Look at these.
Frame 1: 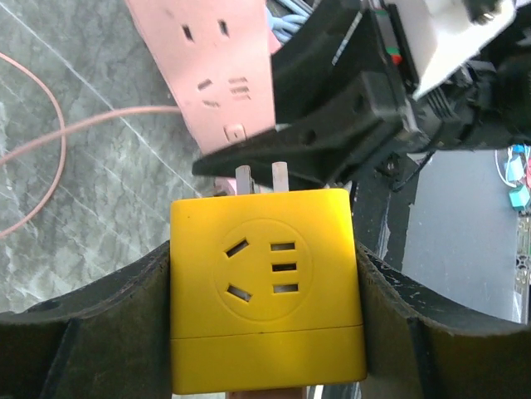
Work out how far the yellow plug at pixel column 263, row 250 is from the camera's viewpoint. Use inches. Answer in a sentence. The yellow plug at pixel column 263, row 250 lies at roughly 4.4 in from the camera.
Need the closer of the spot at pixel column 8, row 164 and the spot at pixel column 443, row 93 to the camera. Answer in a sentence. Of the spot at pixel column 8, row 164 and the spot at pixel column 443, row 93, the one in front from the camera's view is the spot at pixel column 443, row 93.
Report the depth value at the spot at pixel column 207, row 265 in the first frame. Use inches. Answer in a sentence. The spot at pixel column 207, row 265 in the first frame sits 4.4 in from the camera.
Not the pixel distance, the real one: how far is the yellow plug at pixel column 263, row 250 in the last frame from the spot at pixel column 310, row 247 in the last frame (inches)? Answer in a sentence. A straight line from the yellow plug at pixel column 263, row 250 in the last frame to the spot at pixel column 310, row 247 in the last frame would be 0.6 in long.
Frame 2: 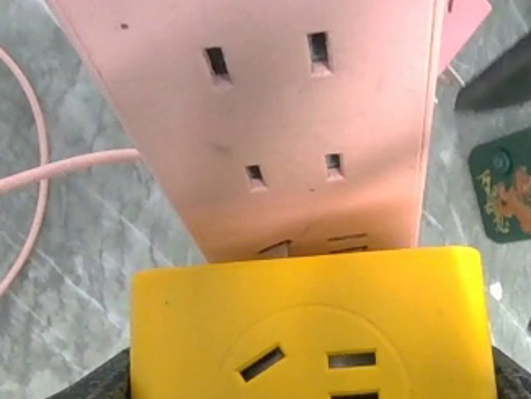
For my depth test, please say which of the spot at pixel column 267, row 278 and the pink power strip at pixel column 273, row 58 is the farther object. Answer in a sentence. When the spot at pixel column 267, row 278 and the pink power strip at pixel column 273, row 58 are compared by camera distance, the farther is the spot at pixel column 267, row 278.
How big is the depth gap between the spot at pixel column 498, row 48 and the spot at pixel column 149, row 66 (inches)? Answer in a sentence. The difference in camera distance, the spot at pixel column 498, row 48 minus the spot at pixel column 149, row 66, is 13.0 in.
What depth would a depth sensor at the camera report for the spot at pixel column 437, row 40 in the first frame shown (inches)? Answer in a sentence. Seen from the camera, the spot at pixel column 437, row 40 in the first frame shown lies at a depth of 5.3 in.
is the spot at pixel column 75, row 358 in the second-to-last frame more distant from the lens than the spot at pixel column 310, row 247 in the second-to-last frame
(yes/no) No.
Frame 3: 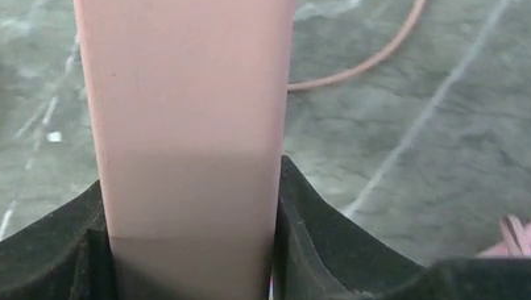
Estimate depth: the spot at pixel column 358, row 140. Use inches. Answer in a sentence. From the look of it, the spot at pixel column 358, row 140 is 10.2 in from the camera.
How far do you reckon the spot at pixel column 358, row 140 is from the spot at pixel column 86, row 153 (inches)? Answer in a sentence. distance from the spot at pixel column 358, row 140 to the spot at pixel column 86, row 153 is roughly 5.3 in
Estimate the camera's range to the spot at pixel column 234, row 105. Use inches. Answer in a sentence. The distance from the camera to the spot at pixel column 234, row 105 is 3.1 in.
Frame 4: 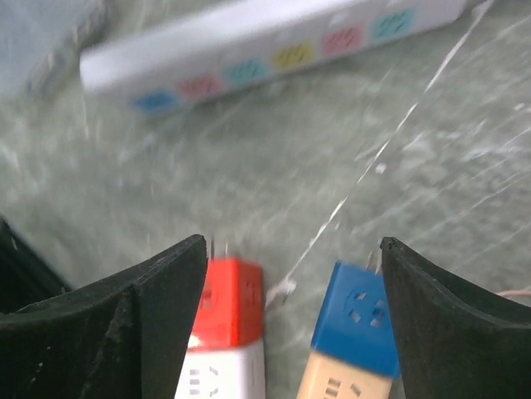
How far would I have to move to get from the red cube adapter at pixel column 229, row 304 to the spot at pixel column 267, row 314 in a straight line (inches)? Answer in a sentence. The distance of the red cube adapter at pixel column 229, row 304 from the spot at pixel column 267, row 314 is about 2.6 in.
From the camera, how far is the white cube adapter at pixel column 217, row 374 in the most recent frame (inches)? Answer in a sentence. The white cube adapter at pixel column 217, row 374 in the most recent frame is at a depth of 9.9 in.
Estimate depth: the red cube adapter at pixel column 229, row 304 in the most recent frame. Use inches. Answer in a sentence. Seen from the camera, the red cube adapter at pixel column 229, row 304 in the most recent frame lies at a depth of 9.9 in.
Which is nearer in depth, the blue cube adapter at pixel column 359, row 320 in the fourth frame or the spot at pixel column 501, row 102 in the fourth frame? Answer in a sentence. Of the spot at pixel column 501, row 102 in the fourth frame and the blue cube adapter at pixel column 359, row 320 in the fourth frame, the one nearer the lens is the blue cube adapter at pixel column 359, row 320 in the fourth frame.
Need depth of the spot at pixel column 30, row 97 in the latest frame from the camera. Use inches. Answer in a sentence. Measured from the camera, the spot at pixel column 30, row 97 in the latest frame is 15.1 in away.
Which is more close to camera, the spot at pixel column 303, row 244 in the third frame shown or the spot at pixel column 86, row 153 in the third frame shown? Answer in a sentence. For the spot at pixel column 303, row 244 in the third frame shown versus the spot at pixel column 86, row 153 in the third frame shown, closer to the camera is the spot at pixel column 303, row 244 in the third frame shown.
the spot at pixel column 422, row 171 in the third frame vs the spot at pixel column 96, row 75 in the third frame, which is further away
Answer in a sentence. Of the spot at pixel column 422, row 171 in the third frame and the spot at pixel column 96, row 75 in the third frame, the one with the larger depth is the spot at pixel column 422, row 171 in the third frame.
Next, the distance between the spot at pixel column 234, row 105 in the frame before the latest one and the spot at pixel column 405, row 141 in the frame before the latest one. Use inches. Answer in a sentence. The straight-line distance between the spot at pixel column 234, row 105 in the frame before the latest one and the spot at pixel column 405, row 141 in the frame before the latest one is 7.4 in.
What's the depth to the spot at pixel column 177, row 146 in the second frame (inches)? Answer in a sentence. In camera coordinates, the spot at pixel column 177, row 146 in the second frame has a depth of 3.8 in.
